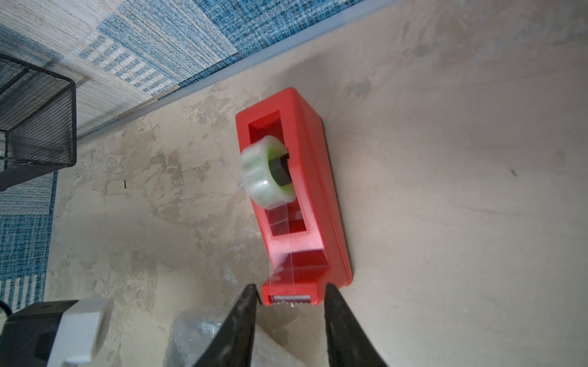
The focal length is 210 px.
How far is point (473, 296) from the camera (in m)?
0.15
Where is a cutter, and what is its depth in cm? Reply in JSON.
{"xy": [291, 298], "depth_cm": 13.9}
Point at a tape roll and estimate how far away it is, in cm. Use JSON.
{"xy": [268, 172], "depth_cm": 14.3}
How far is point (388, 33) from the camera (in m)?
0.19
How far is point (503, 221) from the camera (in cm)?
14.5
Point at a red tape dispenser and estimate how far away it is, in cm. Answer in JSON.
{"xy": [299, 197], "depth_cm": 15.0}
